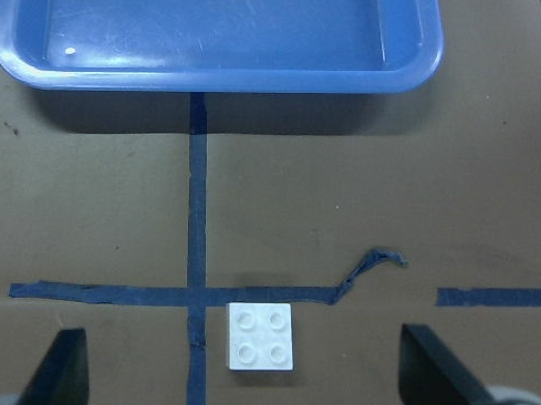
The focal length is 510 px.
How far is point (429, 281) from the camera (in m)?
0.290
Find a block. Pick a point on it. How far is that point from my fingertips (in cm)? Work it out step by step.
Where the fingertips would meet: pixel (241, 342), depth ≈ 16.0 cm
Block: pixel (258, 325), depth ≈ 26.2 cm
Forward = object depth - fingertip depth = 26.2 - 16.0 = 10.2 cm
Right of the fingertips ≈ 1.5 cm
Down from the fingertips ≈ 3.0 cm
Total distance = √(forward² + right² + down²) = √(10.2² + 1.5² + 3.0²) = 10.7 cm
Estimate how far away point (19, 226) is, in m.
0.293
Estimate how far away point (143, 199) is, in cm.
29.9
